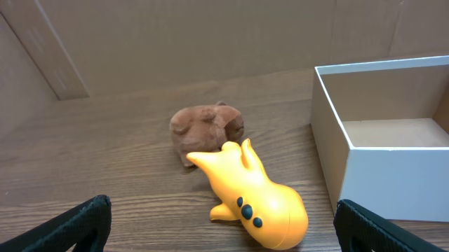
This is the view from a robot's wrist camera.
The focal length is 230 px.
Input: Which of the large orange toy at (262, 203) or the brown plush toy at (206, 125) could a straight wire from the camera reach only using the longer length?
Output: the brown plush toy
Input: Which of the large orange toy at (262, 203) or the brown plush toy at (206, 125) could the wrist camera touch with a longer straight move?
Output: the brown plush toy
